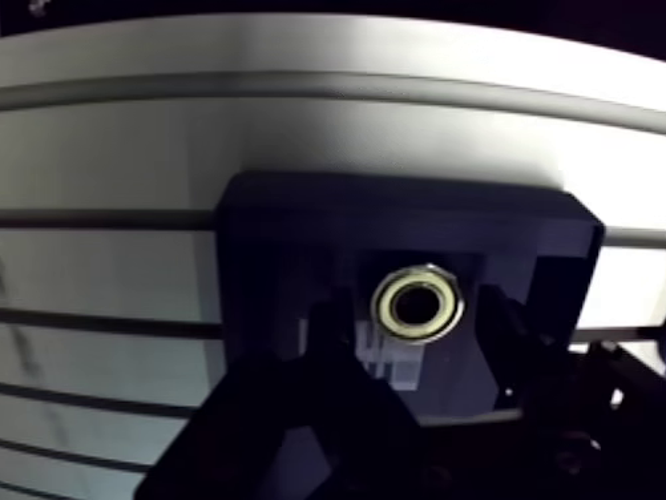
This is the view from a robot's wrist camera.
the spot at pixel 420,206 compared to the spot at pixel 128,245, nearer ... the spot at pixel 420,206
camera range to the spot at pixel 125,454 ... 244 mm
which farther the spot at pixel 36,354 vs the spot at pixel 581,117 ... the spot at pixel 36,354
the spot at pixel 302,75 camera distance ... 165 mm
